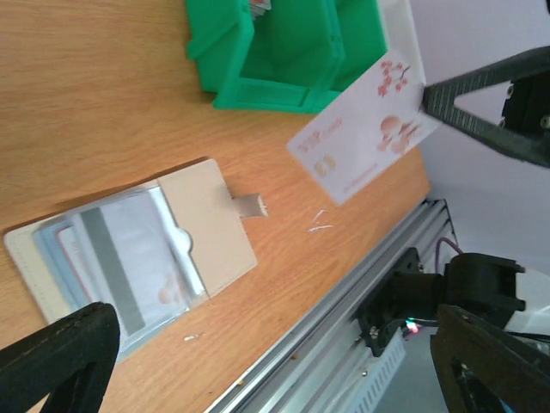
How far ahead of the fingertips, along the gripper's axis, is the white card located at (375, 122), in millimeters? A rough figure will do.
131 millimeters
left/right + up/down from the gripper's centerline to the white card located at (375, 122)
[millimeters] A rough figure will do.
right: 59 millimeters, up: 28 millimeters
